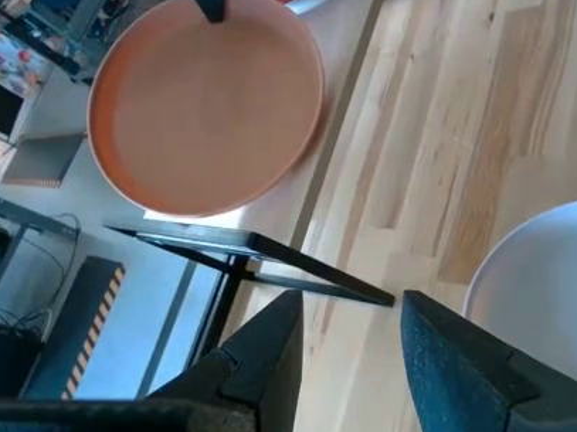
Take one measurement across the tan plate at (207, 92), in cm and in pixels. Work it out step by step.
Physical size ≈ 18.6 cm
Edges: (88, 117), (322, 90)
Apparent size = √((322 - 88)² + (117 - 90)²) = 236 px
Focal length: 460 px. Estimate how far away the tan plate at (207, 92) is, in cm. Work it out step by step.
Depth = focal length · physical size / apparent size = 460 · 18.6 / 236 = 36.3 cm
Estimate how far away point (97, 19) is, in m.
3.287
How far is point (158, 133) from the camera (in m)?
0.367
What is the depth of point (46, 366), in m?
2.502
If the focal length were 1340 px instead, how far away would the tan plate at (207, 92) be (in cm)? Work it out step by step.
Depth = focal length · physical size / apparent size = 1340 · 18.6 / 236 = 105.6 cm
